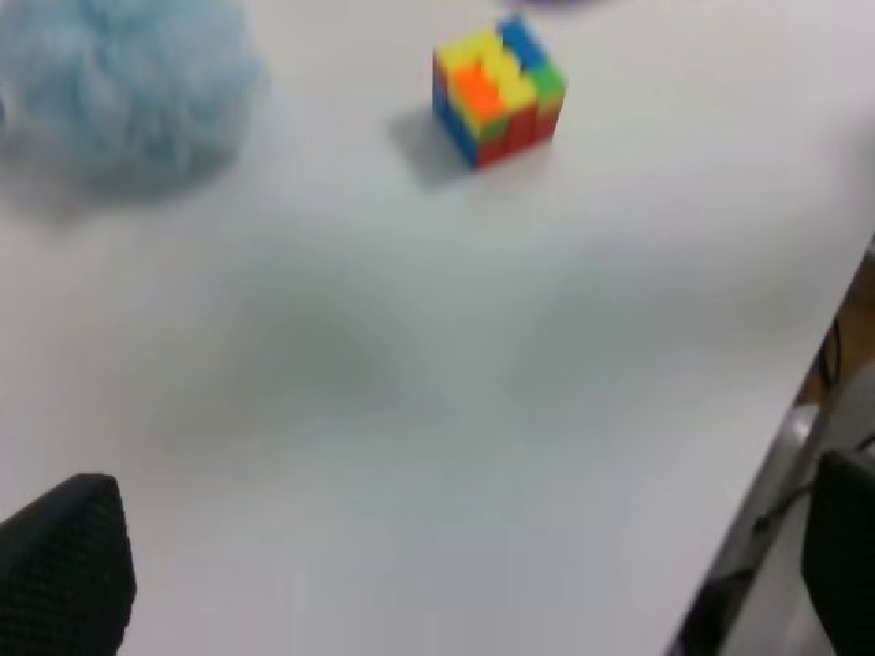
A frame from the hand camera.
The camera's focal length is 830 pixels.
Measured at the fingertips, my distance to the multicoloured puzzle cube at pixel <499, 89> is 0.404 metres.
